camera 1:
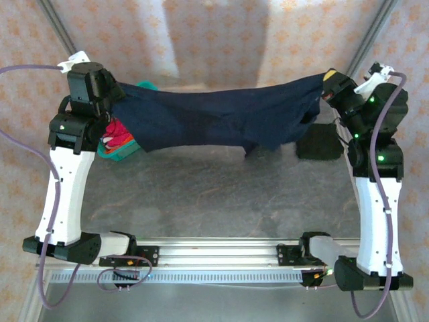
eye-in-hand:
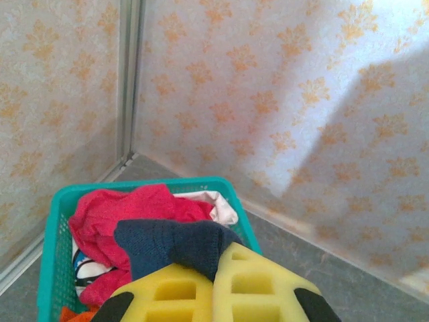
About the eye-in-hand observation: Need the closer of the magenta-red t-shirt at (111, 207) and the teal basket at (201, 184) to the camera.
The magenta-red t-shirt.

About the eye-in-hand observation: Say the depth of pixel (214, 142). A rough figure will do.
~62 cm.

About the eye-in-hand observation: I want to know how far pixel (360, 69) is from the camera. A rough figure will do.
~42 cm.

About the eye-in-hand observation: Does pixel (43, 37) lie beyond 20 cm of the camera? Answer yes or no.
Yes.

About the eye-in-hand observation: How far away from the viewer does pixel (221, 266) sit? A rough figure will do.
~7 cm.

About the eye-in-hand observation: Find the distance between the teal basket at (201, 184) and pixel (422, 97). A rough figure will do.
~42 cm.

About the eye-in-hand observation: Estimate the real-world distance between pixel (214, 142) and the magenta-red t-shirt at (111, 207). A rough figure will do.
~27 cm.

